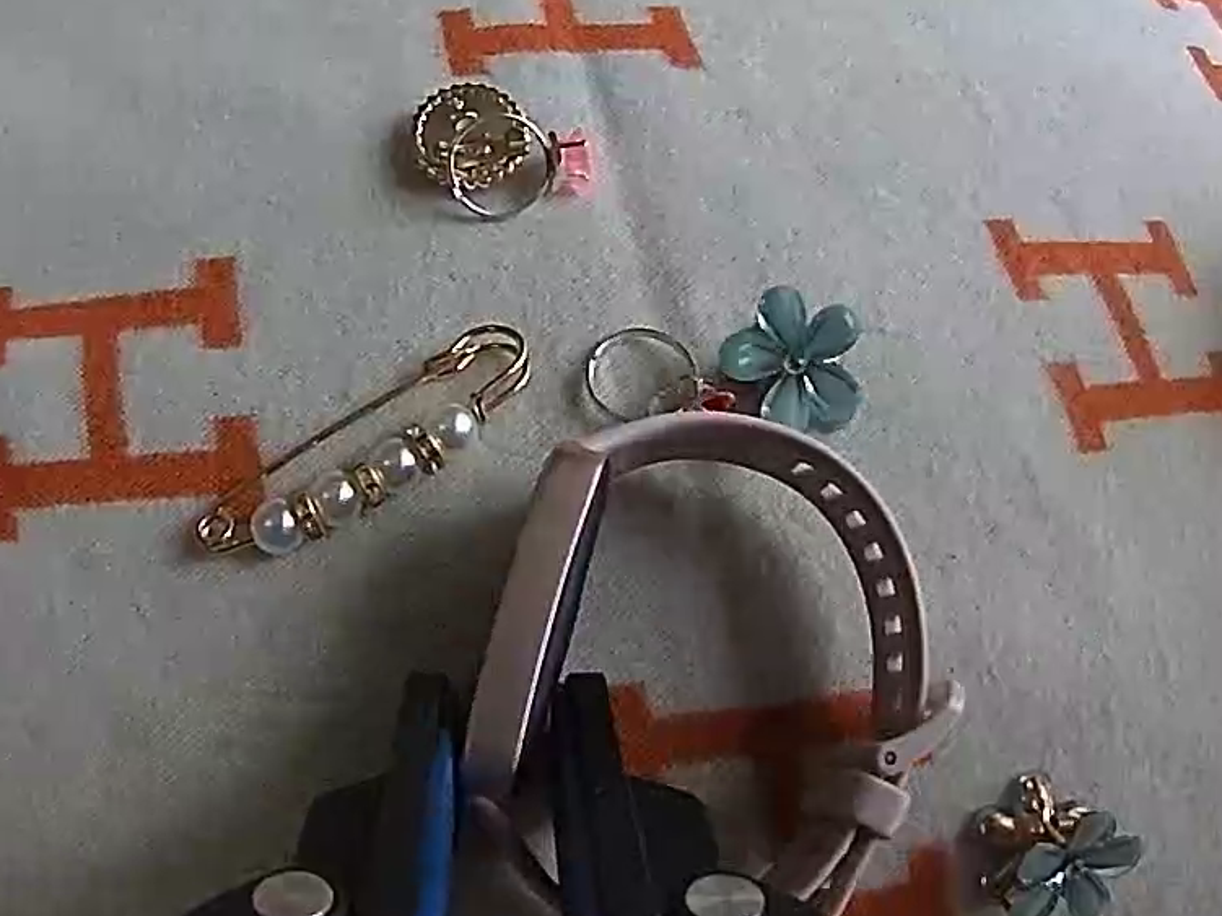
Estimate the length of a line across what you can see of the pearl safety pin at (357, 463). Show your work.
Real span: about 5.2 cm
Opposite edges: (225, 552), (528, 350)
Span in the image = sqrt((528 - 225)^2 + (552 - 350)^2) = 364 px
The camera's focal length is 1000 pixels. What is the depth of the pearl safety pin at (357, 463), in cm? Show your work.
Distance = focal length * real span / span in the image = 1000 * 5.2 / 364 = 14.3 cm
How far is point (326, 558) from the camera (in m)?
0.14
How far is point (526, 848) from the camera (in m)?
0.12
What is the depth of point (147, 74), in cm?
16.6
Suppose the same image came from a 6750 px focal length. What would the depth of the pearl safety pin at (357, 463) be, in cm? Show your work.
Distance = focal length * real span / span in the image = 6750 * 5.2 / 364 = 96.4 cm
